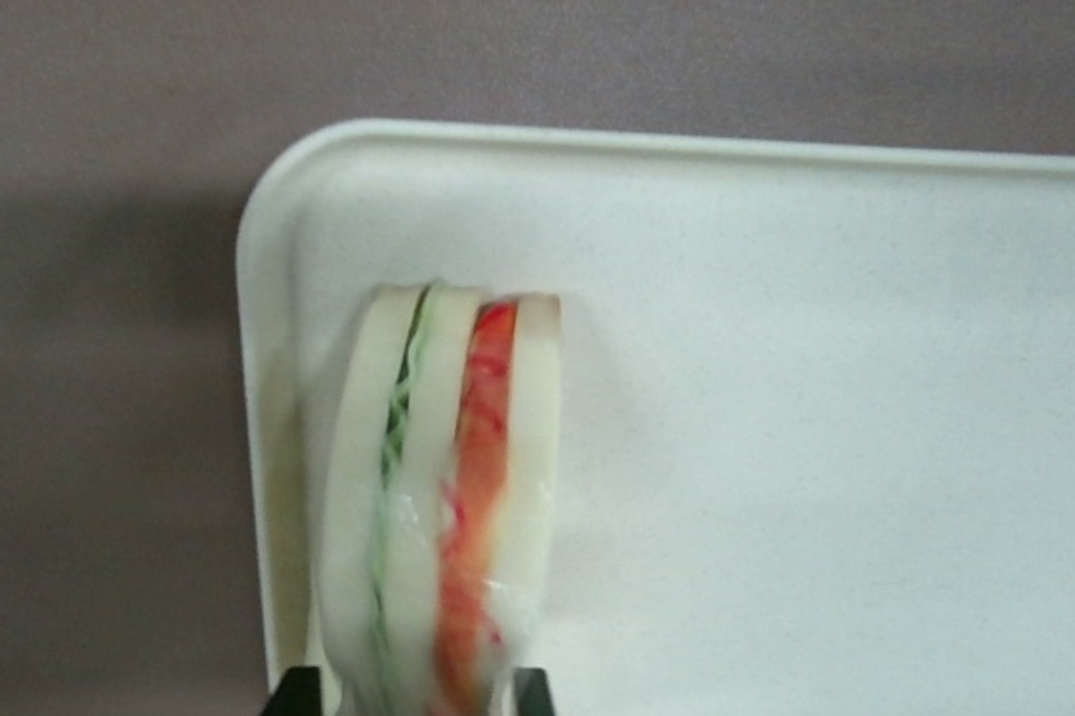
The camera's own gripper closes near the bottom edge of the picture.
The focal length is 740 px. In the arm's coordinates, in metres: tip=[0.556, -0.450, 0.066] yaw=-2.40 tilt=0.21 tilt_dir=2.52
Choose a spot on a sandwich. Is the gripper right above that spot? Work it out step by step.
Sandwich: at (442, 550)
Spot straight below the gripper: (420, 701)
Error right in the image ≈ 0.006 m
Error up in the image ≈ 0.043 m
Image right, in the arm's axes = (cos(yaw), sin(yaw)) = (cos(-2.40), sin(-2.40)) = (-0.737, -0.675)
Image up, in the arm's axes = (-sin(yaw), cos(yaw)) = (0.675, -0.737)
Move = error right · image right + error up · image up = 0.006 · (-0.737, -0.675) + 0.043 · (0.675, -0.737) = (0.025, -0.036) m
Target = tip + move = (0.556, -0.450) + (0.025, -0.036) = (0.581, -0.486) m
Distance to move = √(0.025² + (-0.036)²) = 0.044 m
Lined up (within 0.02 m)? 0.044 ≥ 0.02, so no
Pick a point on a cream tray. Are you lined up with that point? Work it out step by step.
Cream tray: at (814, 474)
Spot straight below the gripper: (420, 701)
Error right in the image ≈ 0.115 m
Error up in the image ≈ 0.026 m
Image right, in the arm's axes = (cos(yaw), sin(yaw)) = (cos(-2.40), sin(-2.40)) = (-0.737, -0.675)
Image up, in the arm's axes = (-sin(yaw), cos(yaw)) = (0.675, -0.737)
Move = error right · image right + error up · image up = 0.115 · (-0.737, -0.675) + 0.026 · (0.675, -0.737) = (-0.067, -0.097) m
Target = tip + move = (0.556, -0.450) + (-0.067, -0.097) = (0.489, -0.547) m
Distance to move = √((-0.067)² + (-0.097)²) = 0.118 m
Lined up (within 0.02 m)? 0.118 ≥ 0.02, so no
